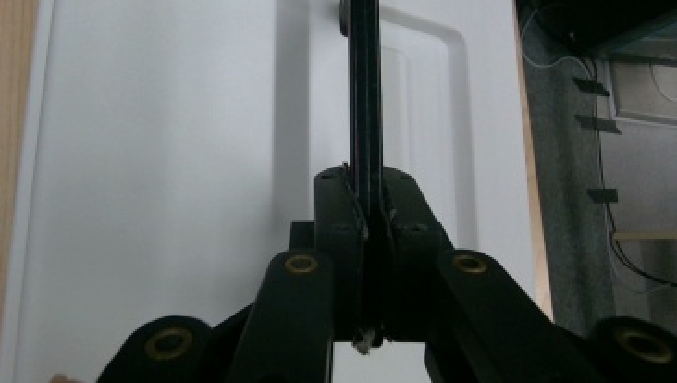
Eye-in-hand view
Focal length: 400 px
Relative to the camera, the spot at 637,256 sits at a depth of 137cm.
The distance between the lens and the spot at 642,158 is 146cm.
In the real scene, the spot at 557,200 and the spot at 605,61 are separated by 58cm, point to point.
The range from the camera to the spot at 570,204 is 129cm.
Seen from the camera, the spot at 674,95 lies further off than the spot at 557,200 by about 30cm.
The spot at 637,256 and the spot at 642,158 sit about 36cm from each other.
